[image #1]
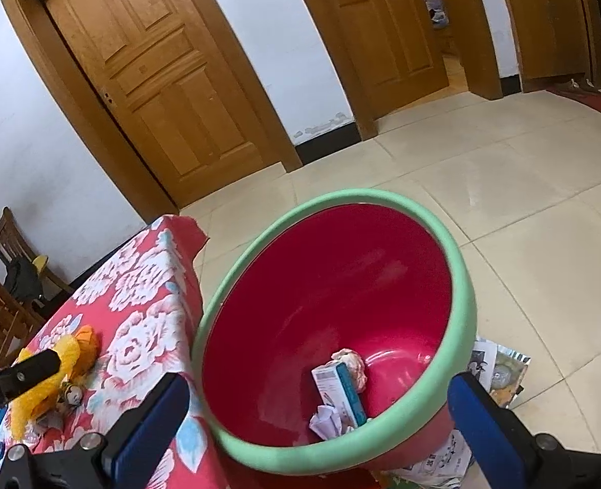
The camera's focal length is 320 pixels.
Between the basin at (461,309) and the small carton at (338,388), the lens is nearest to the basin.
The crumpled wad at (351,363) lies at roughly 39.6 cm from the camera.
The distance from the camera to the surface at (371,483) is 30.5 cm.
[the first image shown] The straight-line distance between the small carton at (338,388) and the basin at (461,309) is 24.3 cm.
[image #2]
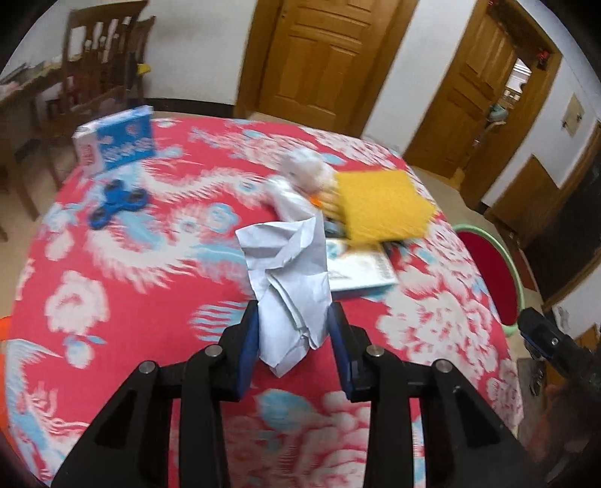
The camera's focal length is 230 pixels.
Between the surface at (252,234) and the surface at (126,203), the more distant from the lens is the surface at (126,203).
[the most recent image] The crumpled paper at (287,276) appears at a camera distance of 11.6 cm.
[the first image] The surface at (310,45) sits 131.8 cm from the camera.
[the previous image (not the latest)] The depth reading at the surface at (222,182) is 195.9 cm.
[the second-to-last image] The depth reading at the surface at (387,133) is 162.2 cm.
